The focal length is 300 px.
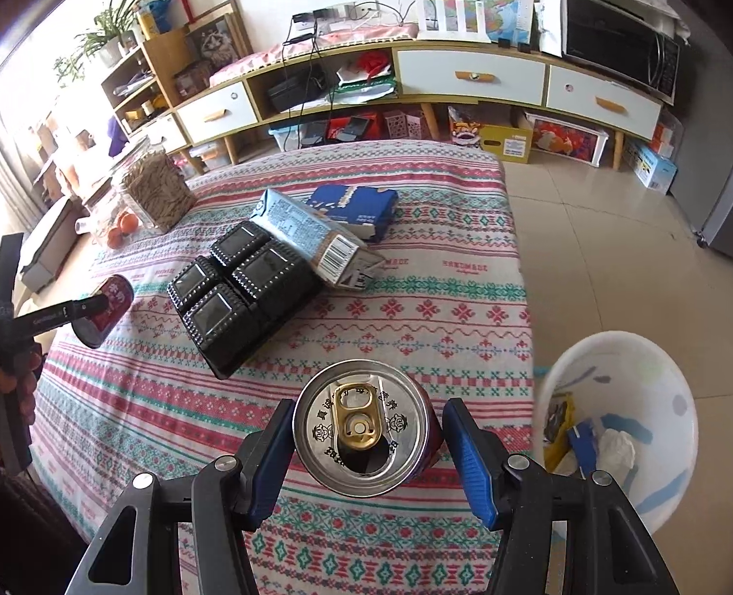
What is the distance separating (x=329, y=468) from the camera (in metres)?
0.089

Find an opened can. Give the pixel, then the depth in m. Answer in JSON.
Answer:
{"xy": [365, 429], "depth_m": 0.091}

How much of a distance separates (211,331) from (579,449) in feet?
1.188

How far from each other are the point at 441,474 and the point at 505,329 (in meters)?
0.118

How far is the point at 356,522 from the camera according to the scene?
5.79 inches

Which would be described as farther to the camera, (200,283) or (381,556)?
(200,283)

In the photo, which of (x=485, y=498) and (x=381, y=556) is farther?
(x=381, y=556)

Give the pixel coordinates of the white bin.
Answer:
[664, 375]

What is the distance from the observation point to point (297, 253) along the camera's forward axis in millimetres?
225

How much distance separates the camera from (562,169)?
82.8 cm

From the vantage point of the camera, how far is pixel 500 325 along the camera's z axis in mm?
216

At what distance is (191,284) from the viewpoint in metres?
0.217

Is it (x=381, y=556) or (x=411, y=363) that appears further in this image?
(x=411, y=363)

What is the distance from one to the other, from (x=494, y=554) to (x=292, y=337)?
219 millimetres

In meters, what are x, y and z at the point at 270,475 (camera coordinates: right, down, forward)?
(-0.028, 0.051, 0.073)

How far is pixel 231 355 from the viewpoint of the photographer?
197 millimetres

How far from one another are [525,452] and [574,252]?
65.9 centimetres

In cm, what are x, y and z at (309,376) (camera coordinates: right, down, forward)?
(-4.2, 5.8, 21.3)

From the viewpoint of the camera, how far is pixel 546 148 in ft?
2.873
